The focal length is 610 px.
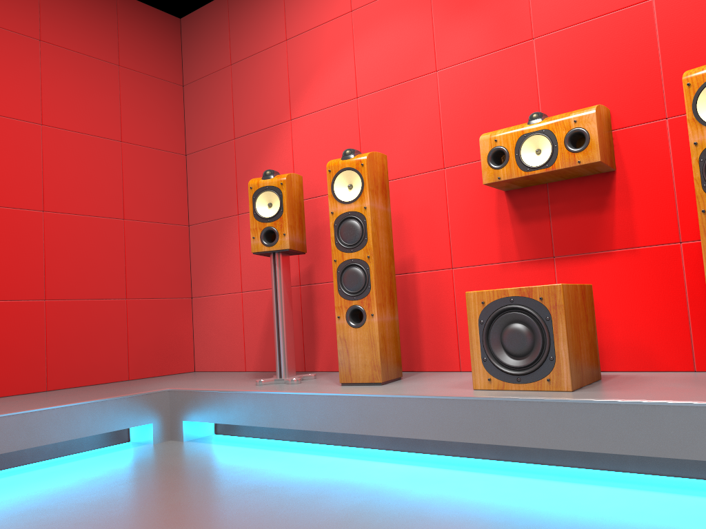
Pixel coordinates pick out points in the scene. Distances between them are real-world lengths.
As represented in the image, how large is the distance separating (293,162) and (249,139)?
43 cm

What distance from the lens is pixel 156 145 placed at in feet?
13.4

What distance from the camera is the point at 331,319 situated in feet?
11.3

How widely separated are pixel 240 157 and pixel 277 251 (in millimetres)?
1202

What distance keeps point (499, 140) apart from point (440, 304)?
86 cm

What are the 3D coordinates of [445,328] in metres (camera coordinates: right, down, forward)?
(0.45, 0.31, 3.00)

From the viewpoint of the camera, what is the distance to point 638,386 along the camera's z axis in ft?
6.76

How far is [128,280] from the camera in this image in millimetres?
3812

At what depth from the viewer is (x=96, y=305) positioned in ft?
11.9

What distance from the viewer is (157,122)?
4.11 m

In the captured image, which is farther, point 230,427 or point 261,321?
point 261,321

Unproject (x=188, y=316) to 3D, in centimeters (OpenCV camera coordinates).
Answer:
(-112, 35, 415)

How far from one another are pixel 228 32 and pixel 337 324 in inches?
93.5

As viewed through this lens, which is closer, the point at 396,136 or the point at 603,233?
the point at 603,233

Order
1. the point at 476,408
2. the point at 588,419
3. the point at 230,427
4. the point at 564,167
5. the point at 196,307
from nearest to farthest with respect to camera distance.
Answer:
the point at 588,419 → the point at 476,408 → the point at 564,167 → the point at 230,427 → the point at 196,307

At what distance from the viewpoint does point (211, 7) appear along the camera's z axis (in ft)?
13.6

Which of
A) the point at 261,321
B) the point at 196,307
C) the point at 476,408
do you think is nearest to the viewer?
the point at 476,408

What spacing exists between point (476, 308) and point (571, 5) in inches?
57.5

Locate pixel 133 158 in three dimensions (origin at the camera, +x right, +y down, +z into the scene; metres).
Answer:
(-1.41, -0.69, 3.93)

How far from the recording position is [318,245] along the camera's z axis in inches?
138

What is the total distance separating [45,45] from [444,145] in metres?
2.39

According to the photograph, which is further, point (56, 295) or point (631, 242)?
point (56, 295)

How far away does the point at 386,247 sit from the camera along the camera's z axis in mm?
2759
